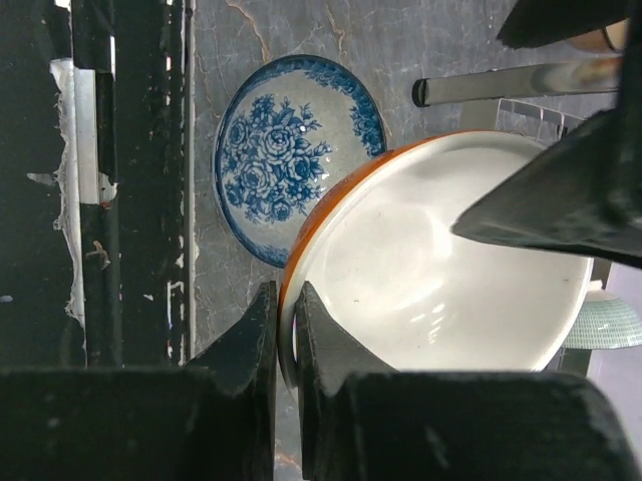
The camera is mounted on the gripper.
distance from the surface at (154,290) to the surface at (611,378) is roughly 79.7 centimeters
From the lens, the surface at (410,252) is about 17.9 centimeters away.
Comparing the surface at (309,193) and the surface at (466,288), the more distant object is the surface at (309,193).
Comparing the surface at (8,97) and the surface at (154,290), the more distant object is the surface at (154,290).
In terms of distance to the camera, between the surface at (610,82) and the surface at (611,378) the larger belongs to the surface at (611,378).
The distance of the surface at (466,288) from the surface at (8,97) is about 22.5 centimeters.
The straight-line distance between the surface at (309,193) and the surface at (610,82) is 19.4 centimeters.
